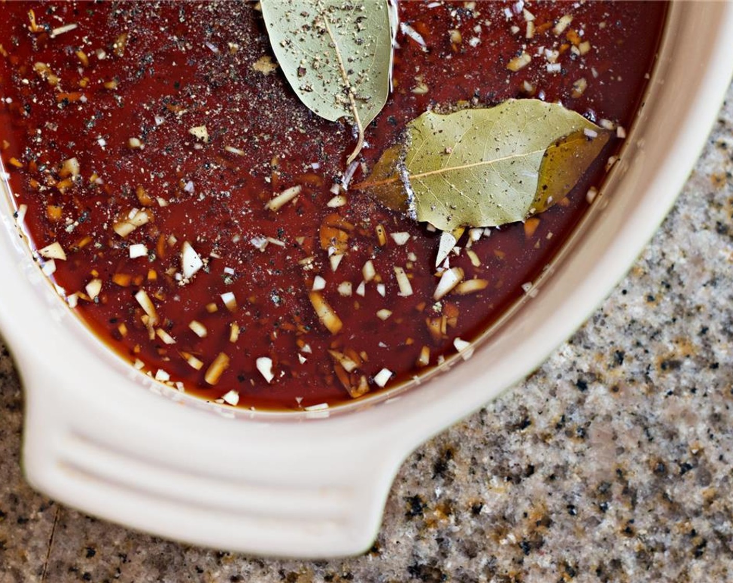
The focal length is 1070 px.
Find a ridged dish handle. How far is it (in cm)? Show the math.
Pixel: (205, 473)
Edge pixels: (26, 435), (381, 508)
Span in pixels = sqrt((381 - 26)^2 + (508 - 435)^2) = 362 px
Physical span: about 8.8 cm
Distance = focal length * physical span / span in pixels = 1070 * 8.8 / 362 = 26.0 cm
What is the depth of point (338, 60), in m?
0.280
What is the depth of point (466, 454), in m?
0.299
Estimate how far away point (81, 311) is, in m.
0.290
